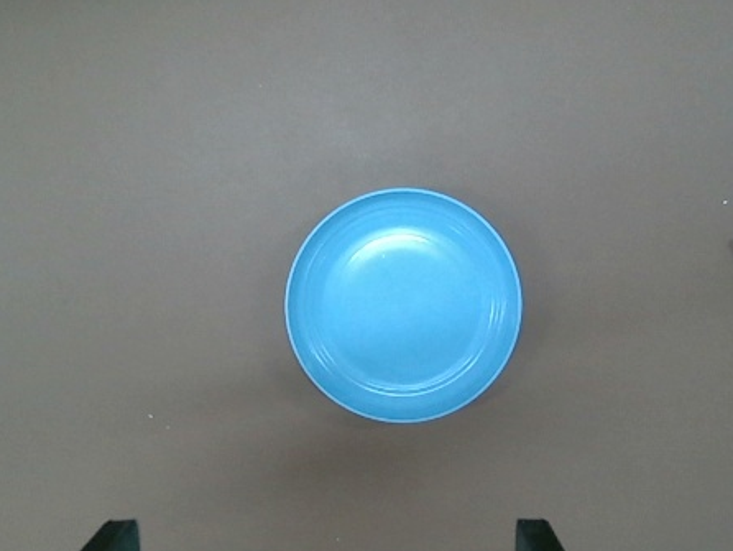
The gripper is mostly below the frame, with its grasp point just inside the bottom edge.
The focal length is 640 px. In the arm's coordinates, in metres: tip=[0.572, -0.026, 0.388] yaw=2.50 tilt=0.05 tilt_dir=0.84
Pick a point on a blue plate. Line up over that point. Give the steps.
Blue plate: pixel (401, 305)
Going straight down, the gripper lands at: (360, 304)
Offset right in the image: about 0.036 m
Offset up in the image: about -0.001 m
Image right, in the arm's axes = (cos(yaw), sin(yaw)) = (cos(2.50), sin(2.50)) = (-0.801, 0.598)
Image up, in the arm's axes = (-sin(yaw), cos(yaw)) = (-0.598, -0.801)
Move = offset right * image right + offset up * image up = 0.036 * (-0.801, 0.598) + (-0.001) * (-0.598, -0.801) = (-0.028, 0.022) m
Goal = tip + move = (0.572, -0.026) + (-0.028, 0.022) = (0.544, -0.004) m
Length of the move = sqrt((-0.028)^2 + 0.022^2) = 0.036 m
Already lined up (within 0.02 m)? 0.036 >= 0.02, so no
